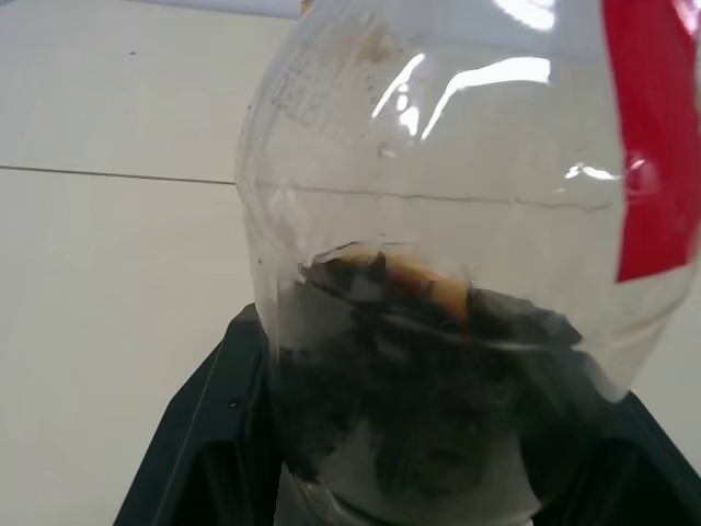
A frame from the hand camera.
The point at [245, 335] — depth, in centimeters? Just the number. 7.3
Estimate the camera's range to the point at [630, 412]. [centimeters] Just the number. 6.9
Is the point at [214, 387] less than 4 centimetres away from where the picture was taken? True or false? false
